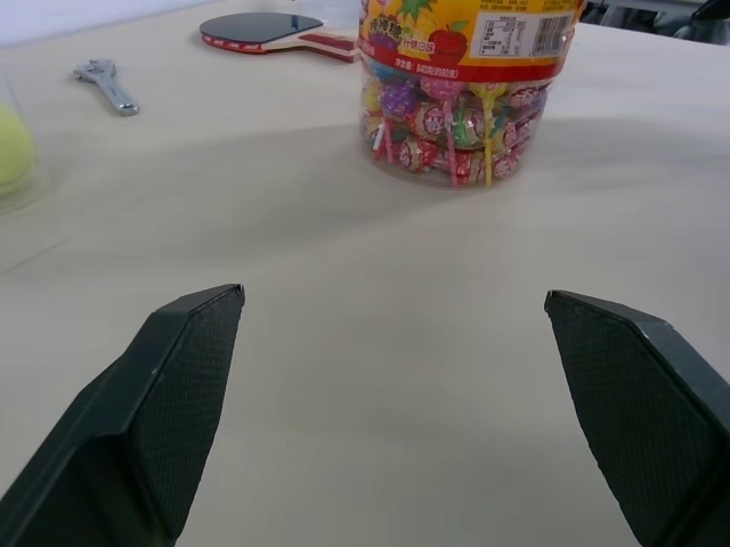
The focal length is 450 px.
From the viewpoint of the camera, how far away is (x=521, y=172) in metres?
0.318

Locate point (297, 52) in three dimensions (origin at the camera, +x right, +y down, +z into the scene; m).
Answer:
(-0.076, -0.247, 0.496)

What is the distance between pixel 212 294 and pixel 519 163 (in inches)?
9.91

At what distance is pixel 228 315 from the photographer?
0.092m

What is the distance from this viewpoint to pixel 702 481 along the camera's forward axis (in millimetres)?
58

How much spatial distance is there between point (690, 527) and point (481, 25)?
9.14 inches

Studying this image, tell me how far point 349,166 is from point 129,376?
0.269 m

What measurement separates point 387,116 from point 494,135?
6.7 centimetres

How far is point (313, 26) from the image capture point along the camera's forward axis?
53.7 centimetres

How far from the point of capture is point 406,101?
26.7 centimetres

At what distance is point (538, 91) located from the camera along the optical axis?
0.840 feet

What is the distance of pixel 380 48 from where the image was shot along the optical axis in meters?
0.257

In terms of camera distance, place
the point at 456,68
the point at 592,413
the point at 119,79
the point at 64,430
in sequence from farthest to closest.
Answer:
the point at 119,79 > the point at 456,68 > the point at 592,413 > the point at 64,430

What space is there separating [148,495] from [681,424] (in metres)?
0.074

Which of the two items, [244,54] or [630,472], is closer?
[630,472]

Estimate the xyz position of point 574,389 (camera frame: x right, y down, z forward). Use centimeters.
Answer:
(4.2, 2.3, 9.1)

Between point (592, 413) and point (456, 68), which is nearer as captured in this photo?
point (592, 413)

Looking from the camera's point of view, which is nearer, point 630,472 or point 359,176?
point 630,472

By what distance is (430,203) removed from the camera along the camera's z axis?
289 millimetres

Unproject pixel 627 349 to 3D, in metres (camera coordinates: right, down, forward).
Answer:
(0.043, 0.012, 0.072)

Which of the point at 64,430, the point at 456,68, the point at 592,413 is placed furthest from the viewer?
the point at 456,68

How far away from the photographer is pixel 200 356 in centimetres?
7.6
